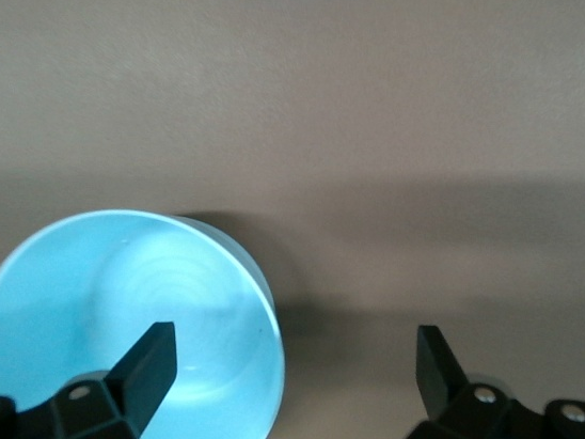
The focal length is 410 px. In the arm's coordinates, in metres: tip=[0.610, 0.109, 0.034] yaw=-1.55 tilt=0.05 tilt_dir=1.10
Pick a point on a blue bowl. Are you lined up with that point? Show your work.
Blue bowl: pixel (132, 311)
Spot straight below the gripper: (307, 301)
Gap right in the picture ≈ -0.085 m
Gap up in the picture ≈ -0.003 m
Picture right, in the arm's axes = (cos(yaw), sin(yaw)) = (cos(-1.55), sin(-1.55)) = (0.021, -1.000)
Picture up, in the arm's axes = (-sin(yaw), cos(yaw)) = (1.000, 0.021)
Move = gap right × picture right + gap up × picture up = -0.085 × (0.021, -1.000) + (-0.003) × (1.000, 0.021) = (-0.005, 0.085) m
Goal = tip + move = (0.610, 0.109) + (-0.005, 0.085) = (0.605, 0.194) m
Distance to move = √((-0.005)² + 0.085²) = 0.085 m
Lined up (within 0.02 m)? 0.085 ≥ 0.02, so no
